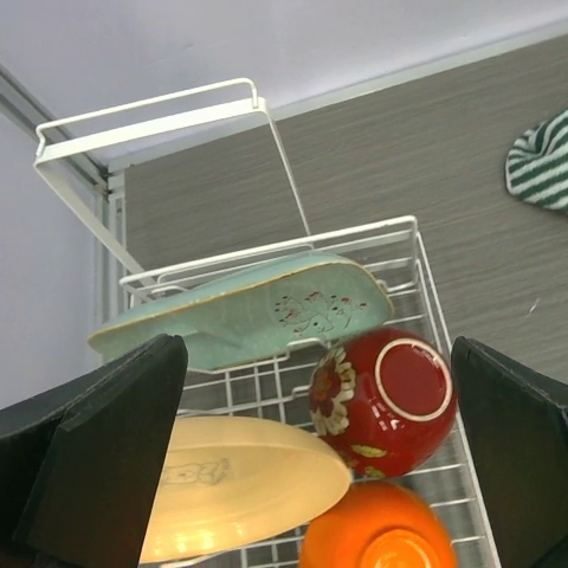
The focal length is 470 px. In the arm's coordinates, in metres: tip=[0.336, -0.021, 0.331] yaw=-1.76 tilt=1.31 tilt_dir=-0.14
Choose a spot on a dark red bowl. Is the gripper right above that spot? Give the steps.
Dark red bowl: at (382, 397)
Going straight down, the gripper lands at: (372, 423)
Gap right in the picture ~ 0.008 m
Gap up in the picture ~ 0.017 m
Picture right, in the arm's axes = (cos(yaw), sin(yaw)) = (cos(-1.76), sin(-1.76)) = (-0.188, -0.982)
Picture up, in the arm's axes = (-sin(yaw), cos(yaw)) = (0.982, -0.188)
Move = gap right * picture right + gap up * picture up = 0.008 * (-0.188, -0.982) + 0.017 * (0.982, -0.188) = (0.015, -0.011) m
New position = tip + move = (0.336, -0.021) + (0.015, -0.011) = (0.351, -0.032) m
Length of the move = sqrt(0.015**2 + (-0.011)**2) = 0.019 m
Lined up (within 0.02 m)? 0.019 < 0.02, so yes
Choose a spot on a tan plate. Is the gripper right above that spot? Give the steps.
Tan plate: at (244, 479)
Going straight down, the gripper lands at: (372, 423)
Gap right in the picture ~ -0.090 m
Gap up in the picture ~ -0.034 m
Picture right, in the arm's axes = (cos(yaw), sin(yaw)) = (cos(-1.76), sin(-1.76)) = (-0.188, -0.982)
Picture up, in the arm's axes = (-sin(yaw), cos(yaw)) = (0.982, -0.188)
Move = gap right * picture right + gap up * picture up = -0.090 * (-0.188, -0.982) + (-0.034) * (0.982, -0.188) = (-0.016, 0.095) m
New position = tip + move = (0.336, -0.021) + (-0.016, 0.095) = (0.320, 0.074) m
Length of the move = sqrt((-0.016)**2 + 0.095**2) = 0.096 m
Lined up (within 0.02 m)? 0.096 >= 0.02, so no
